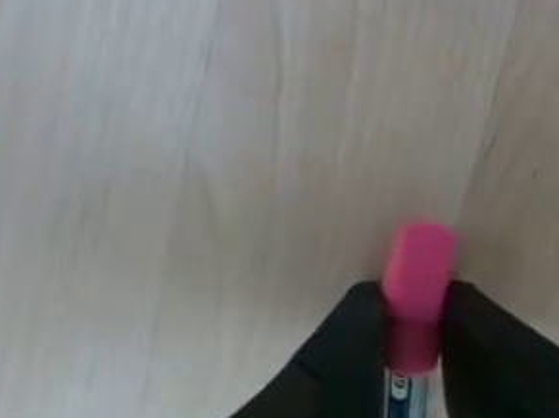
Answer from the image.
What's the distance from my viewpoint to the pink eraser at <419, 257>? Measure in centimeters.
9.9
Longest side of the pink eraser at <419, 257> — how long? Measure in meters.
0.024
